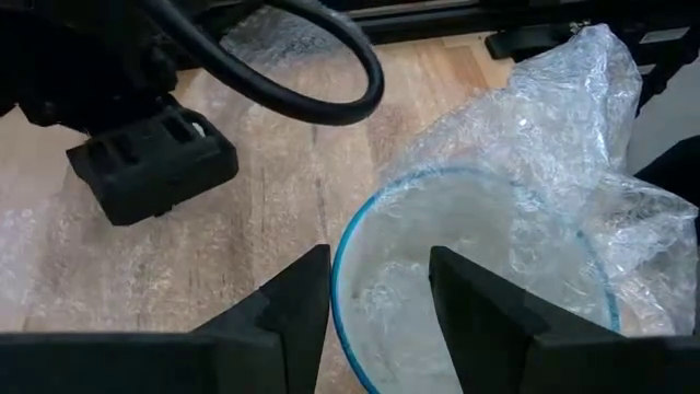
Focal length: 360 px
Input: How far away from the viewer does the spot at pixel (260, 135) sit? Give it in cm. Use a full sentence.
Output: From the viewpoint of this photo, the spot at pixel (260, 135) is 29.2 centimeters away.
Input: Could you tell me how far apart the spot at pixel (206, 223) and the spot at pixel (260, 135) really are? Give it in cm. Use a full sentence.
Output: The direct distance between the spot at pixel (206, 223) and the spot at pixel (260, 135) works out to 8.6 centimeters.
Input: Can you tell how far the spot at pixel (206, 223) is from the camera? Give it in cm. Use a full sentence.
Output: Relative to the camera, the spot at pixel (206, 223) sits at a depth of 25.0 centimeters.
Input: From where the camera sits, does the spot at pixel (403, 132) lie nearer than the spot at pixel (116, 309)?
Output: No.
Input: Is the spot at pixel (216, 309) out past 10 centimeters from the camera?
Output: Yes.
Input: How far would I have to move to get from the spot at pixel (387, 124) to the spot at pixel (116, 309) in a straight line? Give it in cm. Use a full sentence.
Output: The actual distance between the spot at pixel (387, 124) and the spot at pixel (116, 309) is close to 23.3 centimeters.
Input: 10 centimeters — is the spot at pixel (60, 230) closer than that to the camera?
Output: No.
